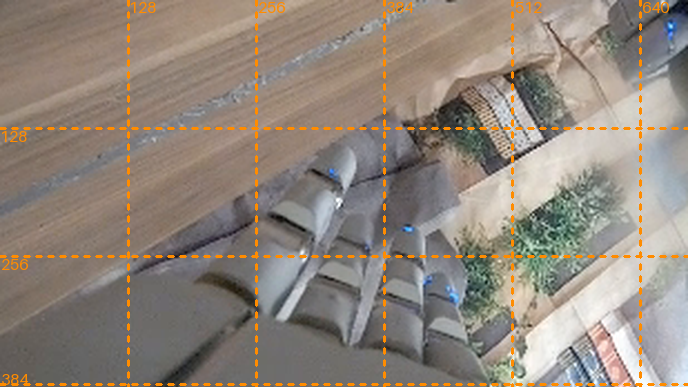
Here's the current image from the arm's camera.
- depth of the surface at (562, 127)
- The surface at (562, 127) appears at a camera distance of 74.6 centimeters.
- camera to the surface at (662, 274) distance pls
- Looking through the camera, the surface at (662, 274) is about 70.5 centimeters away.
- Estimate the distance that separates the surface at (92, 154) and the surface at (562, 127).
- The segment joining the surface at (92, 154) and the surface at (562, 127) has a length of 64.3 centimeters.
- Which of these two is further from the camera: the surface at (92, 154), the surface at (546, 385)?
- Comparing the surface at (92, 154) with the surface at (546, 385), the object at greater depth is the surface at (546, 385).
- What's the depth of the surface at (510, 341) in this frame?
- The surface at (510, 341) sits 62.3 centimeters from the camera.
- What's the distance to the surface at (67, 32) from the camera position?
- From the viewpoint of this photo, the surface at (67, 32) is 24.6 centimeters away.
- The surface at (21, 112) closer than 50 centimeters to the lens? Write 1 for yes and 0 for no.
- 1
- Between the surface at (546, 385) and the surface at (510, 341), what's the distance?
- Straight-line distance, the surface at (546, 385) to the surface at (510, 341): 7.7 centimeters.
